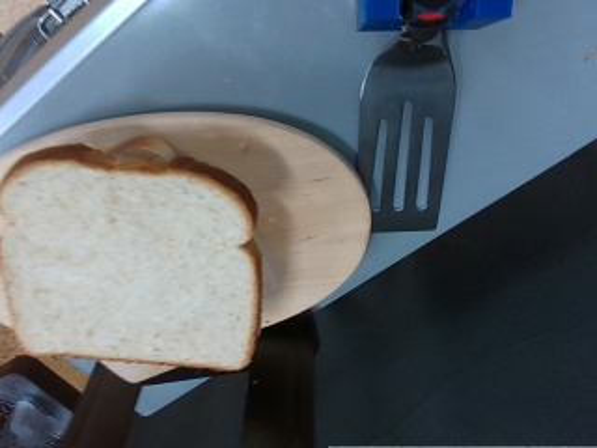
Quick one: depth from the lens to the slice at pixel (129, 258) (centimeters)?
Approximately 22.8 centimeters.

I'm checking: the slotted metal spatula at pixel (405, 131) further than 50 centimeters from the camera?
No.

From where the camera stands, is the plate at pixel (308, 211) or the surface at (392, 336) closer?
That's the plate at pixel (308, 211).

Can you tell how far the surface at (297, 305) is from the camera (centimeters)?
The surface at (297, 305) sits about 29.4 centimeters away.

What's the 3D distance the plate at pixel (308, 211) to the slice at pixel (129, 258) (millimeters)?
83 millimeters

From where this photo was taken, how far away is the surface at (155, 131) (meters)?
Roughly 0.245 meters.

